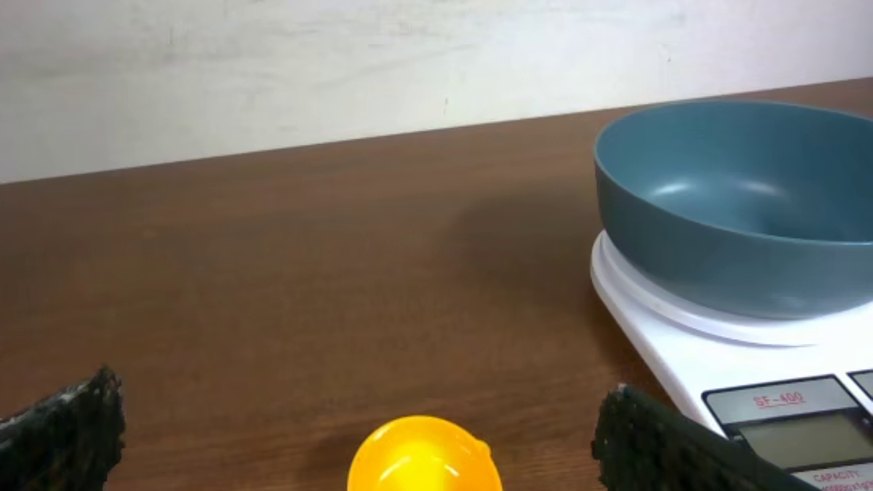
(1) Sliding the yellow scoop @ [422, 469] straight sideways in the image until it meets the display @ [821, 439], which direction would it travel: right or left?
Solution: Right.
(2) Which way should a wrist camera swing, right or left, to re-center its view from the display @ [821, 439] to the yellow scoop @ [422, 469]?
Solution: Left.
